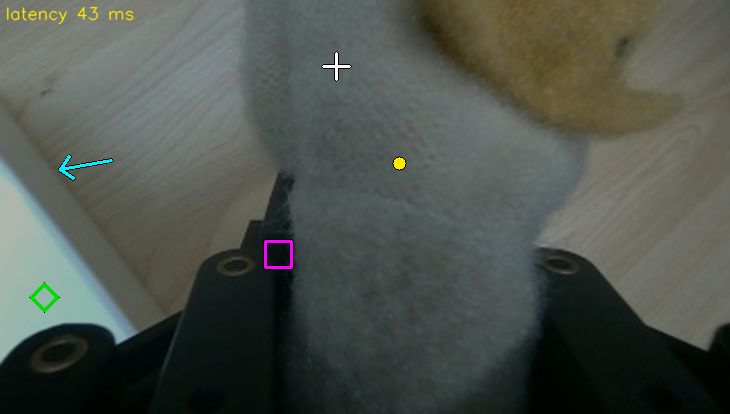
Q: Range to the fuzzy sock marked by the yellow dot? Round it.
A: 3 inches
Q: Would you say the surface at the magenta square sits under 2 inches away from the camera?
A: nope
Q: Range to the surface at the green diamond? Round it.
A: 8 inches
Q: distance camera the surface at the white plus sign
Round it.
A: 3 inches
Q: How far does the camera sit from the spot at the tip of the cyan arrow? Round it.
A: 8 inches
